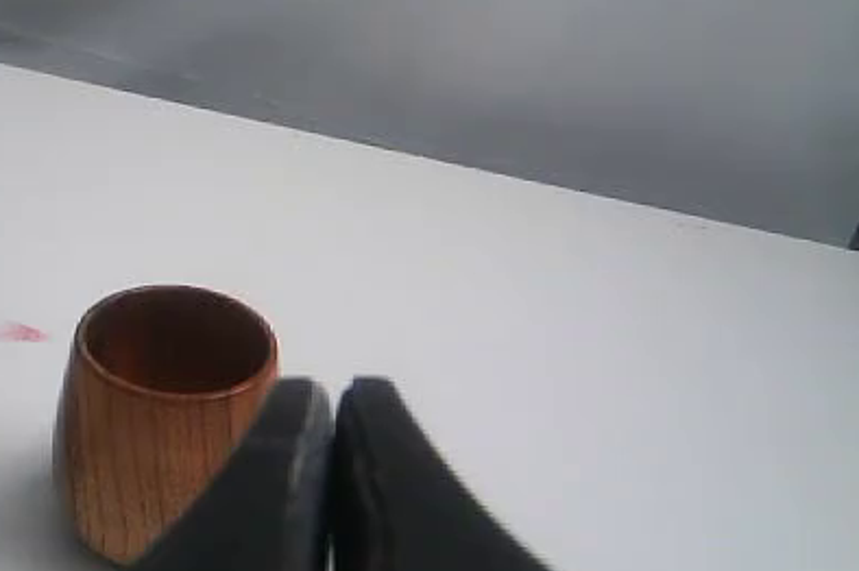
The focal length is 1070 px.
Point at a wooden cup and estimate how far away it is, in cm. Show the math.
Position in the image: (131, 443)
Edges: (73, 515), (218, 292)
Apparent span = √((218 − 73)² + (515 − 292)²) = 266 px
Actual span ≈ 8.8 cm
Distance = focal length × actual span / apparent span = 1070 × 8.8 / 266 = 35.4 cm
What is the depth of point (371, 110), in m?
0.845
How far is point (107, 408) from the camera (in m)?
0.328
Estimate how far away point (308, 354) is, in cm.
49.9
